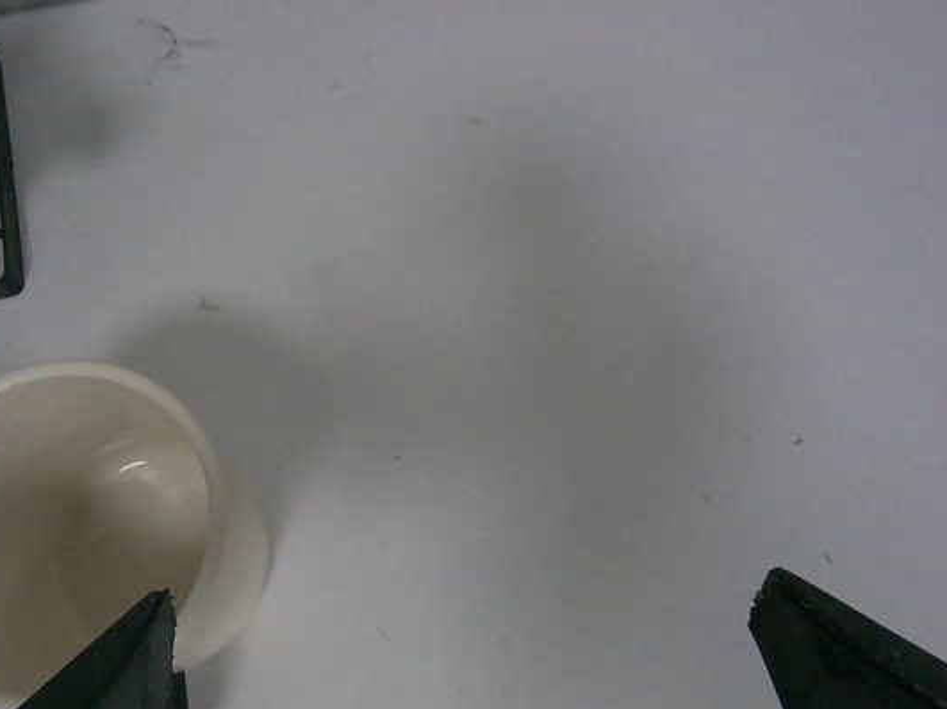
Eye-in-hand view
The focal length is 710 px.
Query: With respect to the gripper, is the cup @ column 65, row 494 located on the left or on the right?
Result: Left.
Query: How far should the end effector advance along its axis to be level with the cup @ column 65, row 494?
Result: 13.9 cm.
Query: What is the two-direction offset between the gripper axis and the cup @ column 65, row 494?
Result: Left 12.4 cm / down 8.0 cm.
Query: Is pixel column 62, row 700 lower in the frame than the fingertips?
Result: Yes.
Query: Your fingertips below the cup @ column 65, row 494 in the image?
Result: Yes.
